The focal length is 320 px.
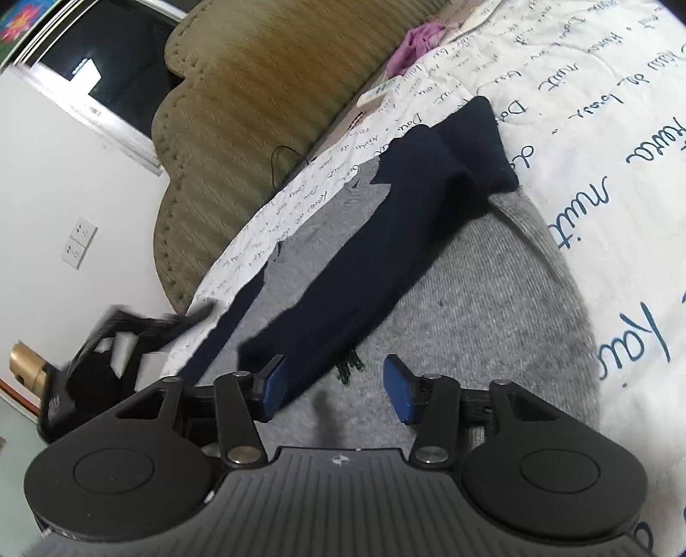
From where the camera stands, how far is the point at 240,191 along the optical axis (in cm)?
96.0

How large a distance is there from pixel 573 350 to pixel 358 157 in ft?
1.220

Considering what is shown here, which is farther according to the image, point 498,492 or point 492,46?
point 492,46

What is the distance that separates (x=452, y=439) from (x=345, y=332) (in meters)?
0.130

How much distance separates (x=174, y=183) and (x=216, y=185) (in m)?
0.144

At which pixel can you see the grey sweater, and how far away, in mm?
(471,309), 138 mm

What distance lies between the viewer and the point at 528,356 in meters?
0.104

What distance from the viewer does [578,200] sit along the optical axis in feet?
0.365

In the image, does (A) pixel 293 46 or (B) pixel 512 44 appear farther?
(A) pixel 293 46

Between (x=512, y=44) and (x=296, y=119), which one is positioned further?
(x=296, y=119)

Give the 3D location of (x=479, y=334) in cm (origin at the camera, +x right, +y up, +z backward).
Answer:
(5.8, -1.9, -12.7)

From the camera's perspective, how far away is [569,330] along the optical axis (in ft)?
0.305

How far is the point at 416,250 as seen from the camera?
0.182 meters

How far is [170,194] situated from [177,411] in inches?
40.26

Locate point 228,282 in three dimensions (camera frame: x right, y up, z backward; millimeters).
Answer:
(-231, 16, -604)

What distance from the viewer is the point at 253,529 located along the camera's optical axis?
0.037 metres

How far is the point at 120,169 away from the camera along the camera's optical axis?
84.5 centimetres

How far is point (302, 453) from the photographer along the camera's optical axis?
2.25 inches
